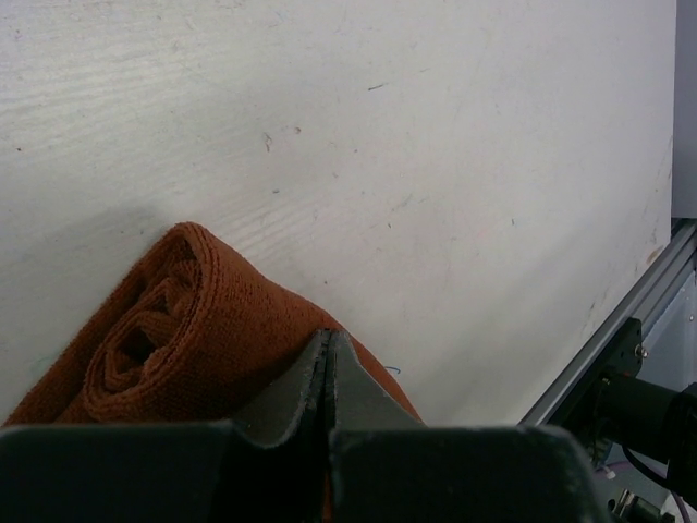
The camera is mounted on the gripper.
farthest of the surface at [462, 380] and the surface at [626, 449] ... The surface at [626, 449]
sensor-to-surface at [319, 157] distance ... 18 cm
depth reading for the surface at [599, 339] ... 41 cm
